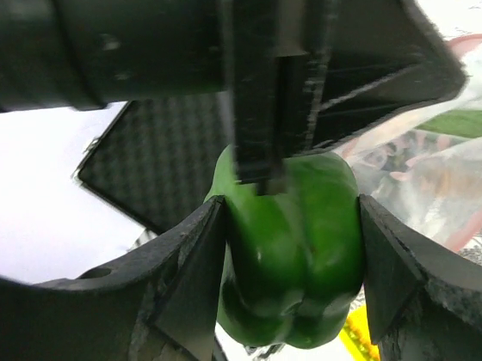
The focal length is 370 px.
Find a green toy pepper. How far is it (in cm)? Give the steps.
Position in the image: (296, 267)
Opposite edges: (227, 251), (360, 239)
Size in the image = √((360 − 227)² + (251 − 239)²) = 134 px
True size ≈ 4.6 cm
Depth = focal length × true size / size in the image = 370 × 4.6 / 134 = 12.7 cm
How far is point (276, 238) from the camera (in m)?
0.119
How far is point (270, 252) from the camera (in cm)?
11.7
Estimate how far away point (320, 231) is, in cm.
12.5
